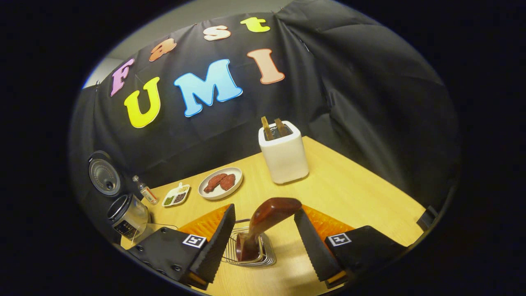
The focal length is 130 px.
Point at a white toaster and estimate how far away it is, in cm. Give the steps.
Position in the image: (284, 154)
Opposite edges: (263, 154), (303, 145)
Size in pixels = √((303 − 263)² + (154 − 145)²) = 41 px
Actual size ≈ 11.2 cm
Distance from the camera = focal length × actual size / size in pixels = 130 × 11.2 / 41 = 35.5 cm
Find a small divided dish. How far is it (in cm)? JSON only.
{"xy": [175, 195], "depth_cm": 50.4}
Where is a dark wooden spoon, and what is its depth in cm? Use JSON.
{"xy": [269, 216], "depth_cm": 9.6}
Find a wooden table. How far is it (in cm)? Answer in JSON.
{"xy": [349, 193], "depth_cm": 27.1}
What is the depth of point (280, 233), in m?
0.236
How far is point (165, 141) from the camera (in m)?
0.660
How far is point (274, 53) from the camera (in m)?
0.665
